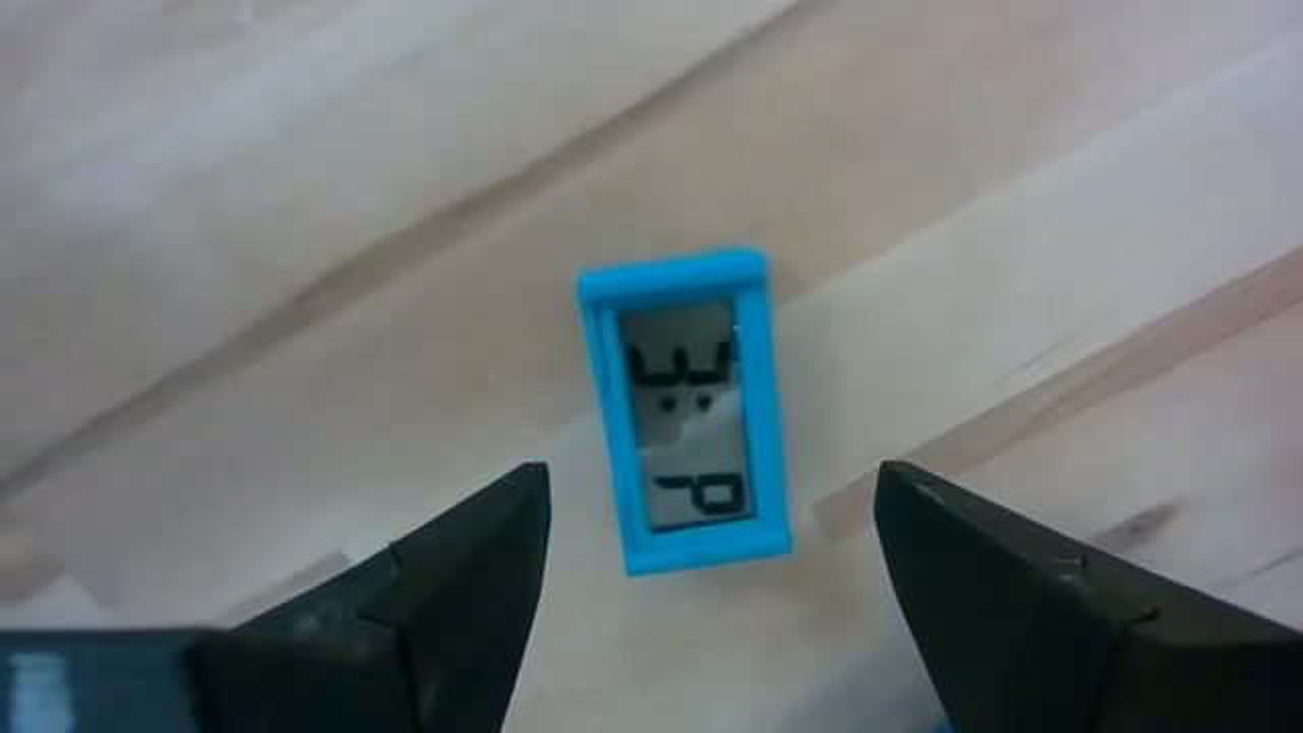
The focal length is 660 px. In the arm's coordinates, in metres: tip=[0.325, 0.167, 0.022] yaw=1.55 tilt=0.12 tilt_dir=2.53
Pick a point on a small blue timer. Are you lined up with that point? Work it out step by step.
Small blue timer: at (676, 312)
Spot straight below the gripper: (700, 440)
Offset right in the image ≈ -0.005 m
Offset up in the image ≈ 0.026 m
Image right, in the arm's axes = (cos(yaw), sin(yaw)) = (cos(1.55), sin(1.55)) = (0.021, 1.000)
Image up, in the arm's axes = (-sin(yaw), cos(yaw)) = (-1.000, 0.021)
Move = offset right × image right + offset up × image up = -0.005 × (0.021, 1.000) + 0.026 × (-1.000, 0.021) = (-0.026, -0.004) m
Goal = tip + move = (0.325, 0.167) + (-0.026, -0.004) = (0.299, 0.163) m
Length of the move = √((-0.026)² + (-0.004)²) = 0.026 m
Lined up (within 0.02 m)? 0.026 ≥ 0.02, so no
